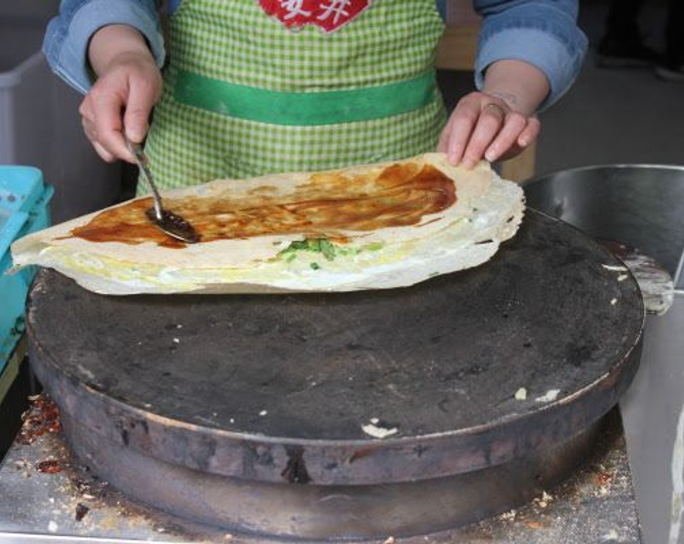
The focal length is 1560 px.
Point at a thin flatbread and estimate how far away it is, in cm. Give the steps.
Pixel: (291, 231)
Endpoints: (16, 260), (521, 211)
Apparent size = sqrt((521 - 16)^2 + (260 - 211)^2) = 507 px
Actual size ≈ 41.4 cm
Distance from the camera = focal length * actual size / apparent size = 1560 * 41.4 / 507 = 127.4 cm
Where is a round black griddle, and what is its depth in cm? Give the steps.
Pixel: (339, 378)
Endpoints: (61, 411), (636, 363)
Apparent size = sqrt((636 - 61)^2 + (411 - 363)^2) = 577 px
Actual size ≈ 40.8 cm
Distance from the camera = focal length * actual size / apparent size = 1560 * 40.8 / 577 = 110.3 cm
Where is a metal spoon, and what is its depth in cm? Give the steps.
Pixel: (157, 211)
Endpoints: (126, 138), (187, 242)
Apparent size = sqrt((187 - 126)^2 + (242 - 138)^2) = 121 px
Actual size ≈ 10.0 cm
Distance from the camera = focal length * actual size / apparent size = 1560 * 10.0 / 121 = 128.9 cm
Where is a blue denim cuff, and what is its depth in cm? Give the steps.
Pixel: (535, 55)
Endpoints: (480, 44), (578, 69)
Apparent size = sqrt((578 - 480)^2 + (69 - 44)^2) = 101 px
Actual size ≈ 9.7 cm
Distance from the camera = focal length * actual size / apparent size = 1560 * 9.7 / 101 = 149.8 cm
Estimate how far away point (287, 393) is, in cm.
108.7
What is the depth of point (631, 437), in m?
1.215
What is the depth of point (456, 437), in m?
1.049
